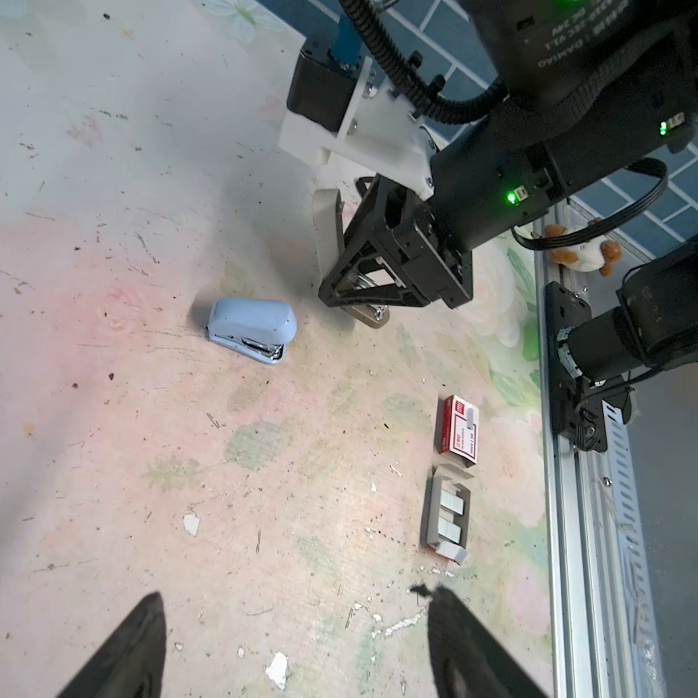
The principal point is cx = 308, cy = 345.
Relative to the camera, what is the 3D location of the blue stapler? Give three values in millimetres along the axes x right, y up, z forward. (-31, 34, 263)
